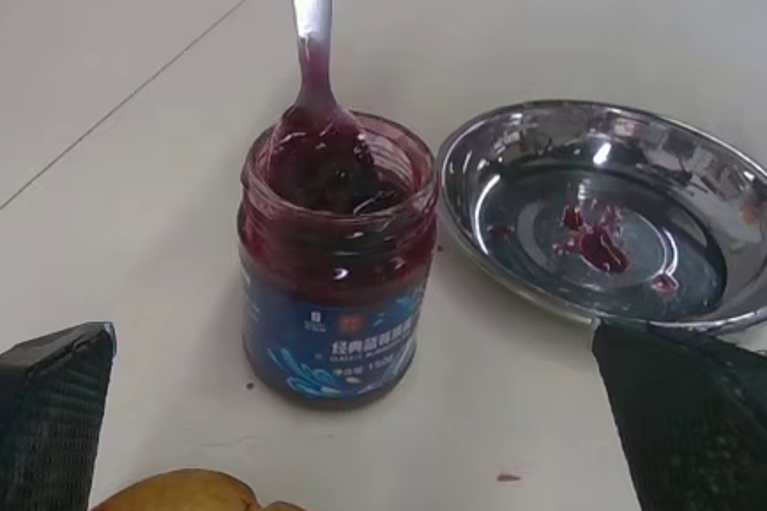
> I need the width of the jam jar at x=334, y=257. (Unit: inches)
It's about 2.1 inches across.
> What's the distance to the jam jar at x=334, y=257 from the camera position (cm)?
18.5 centimeters or so.
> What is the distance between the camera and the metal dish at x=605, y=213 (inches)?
Looks like 11.7 inches.
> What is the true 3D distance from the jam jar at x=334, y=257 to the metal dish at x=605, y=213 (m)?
Approximately 0.167 meters.
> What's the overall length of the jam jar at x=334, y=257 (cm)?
Somewhere around 8.3 centimeters.
